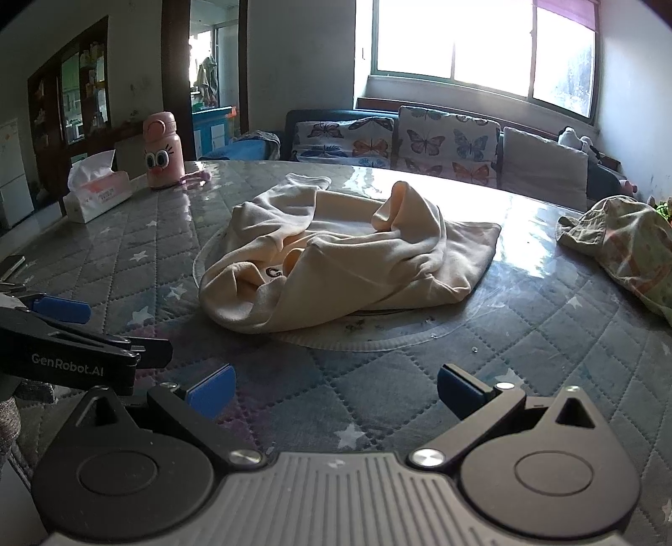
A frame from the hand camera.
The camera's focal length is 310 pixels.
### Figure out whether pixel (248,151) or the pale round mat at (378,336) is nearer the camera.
The pale round mat at (378,336)

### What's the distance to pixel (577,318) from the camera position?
23.9 cm

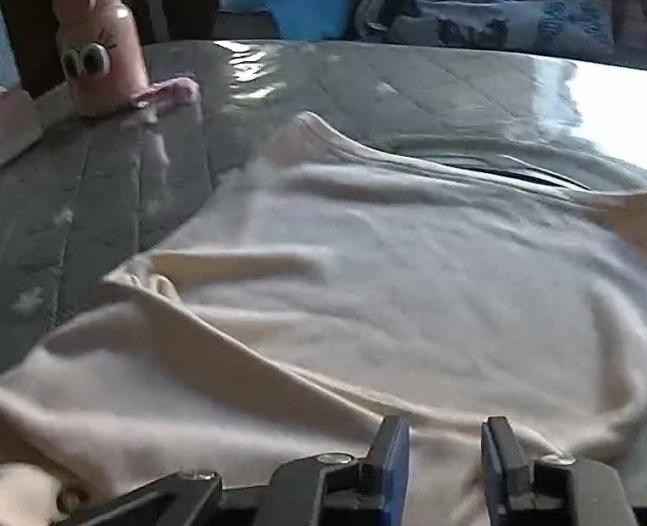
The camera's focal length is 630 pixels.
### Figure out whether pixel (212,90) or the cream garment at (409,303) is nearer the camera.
The cream garment at (409,303)

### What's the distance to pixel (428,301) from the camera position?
30.4 cm

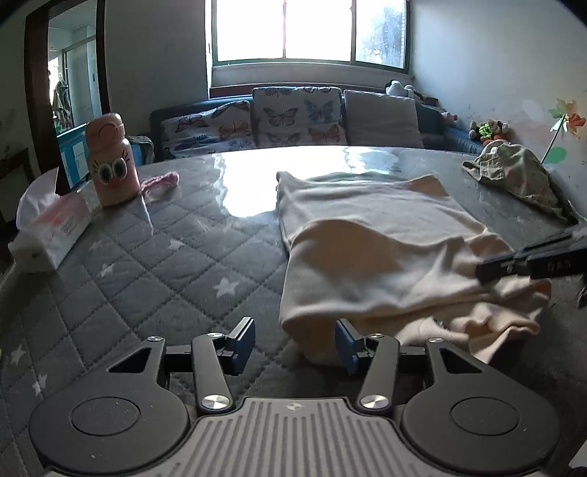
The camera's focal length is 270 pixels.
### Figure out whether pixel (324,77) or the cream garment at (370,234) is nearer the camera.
The cream garment at (370,234)

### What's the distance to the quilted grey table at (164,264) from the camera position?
26.0 cm

